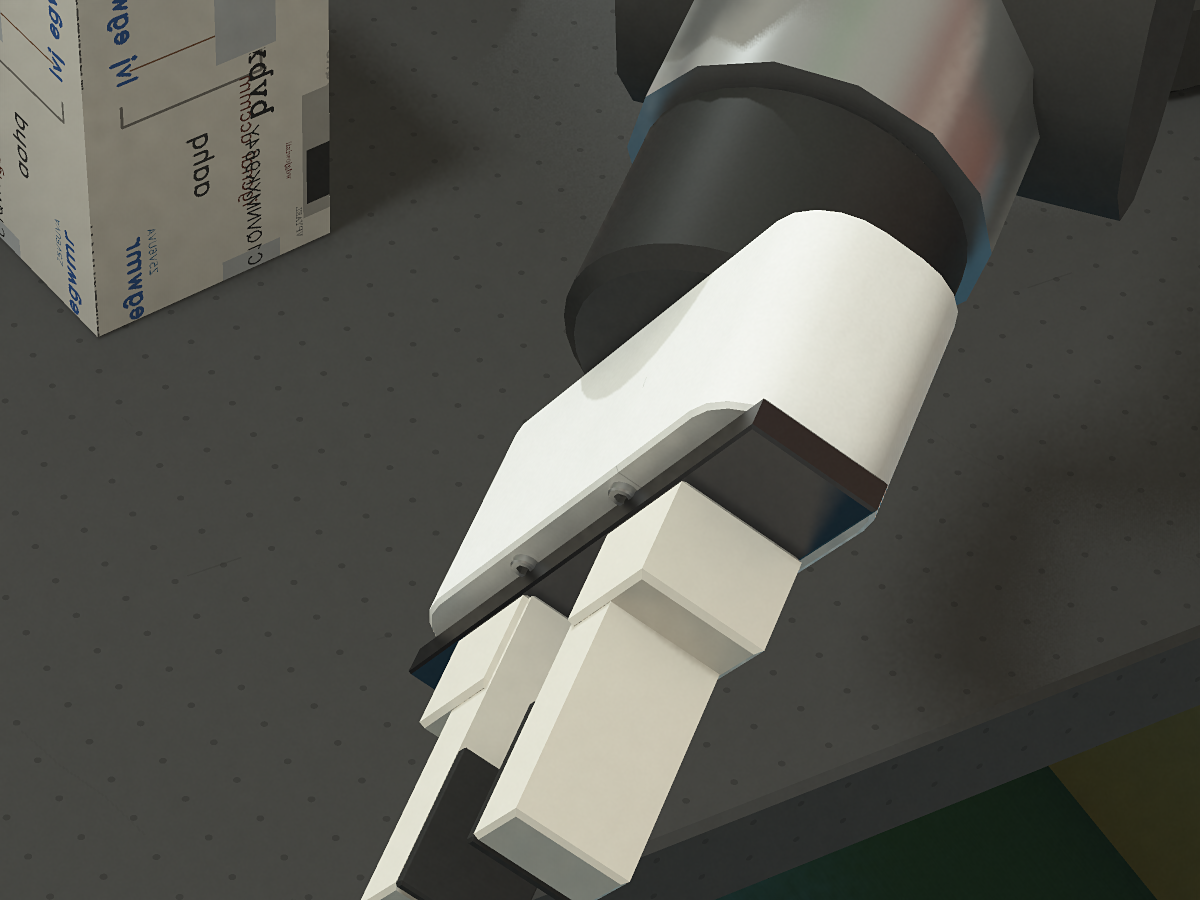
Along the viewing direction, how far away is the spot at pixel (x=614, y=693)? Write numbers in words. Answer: twenty-two inches
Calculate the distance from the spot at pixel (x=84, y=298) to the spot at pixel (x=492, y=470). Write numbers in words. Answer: four inches
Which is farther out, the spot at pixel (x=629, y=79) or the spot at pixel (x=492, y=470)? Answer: the spot at pixel (x=492, y=470)
